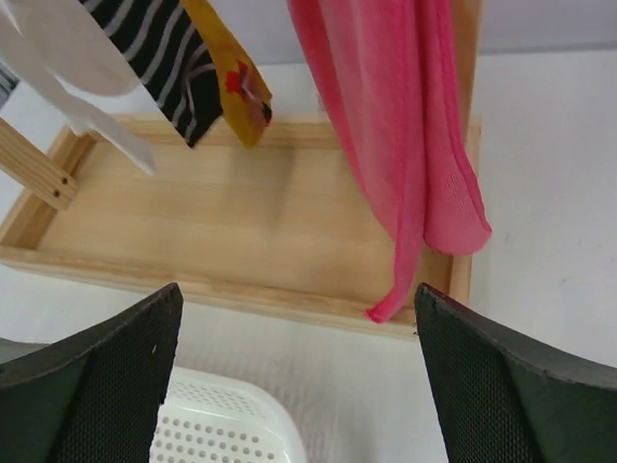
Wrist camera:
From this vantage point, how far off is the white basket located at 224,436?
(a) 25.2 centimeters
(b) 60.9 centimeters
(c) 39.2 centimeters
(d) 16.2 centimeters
c

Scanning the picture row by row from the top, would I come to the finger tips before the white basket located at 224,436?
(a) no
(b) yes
b

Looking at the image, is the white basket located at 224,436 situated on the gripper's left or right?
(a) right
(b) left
b

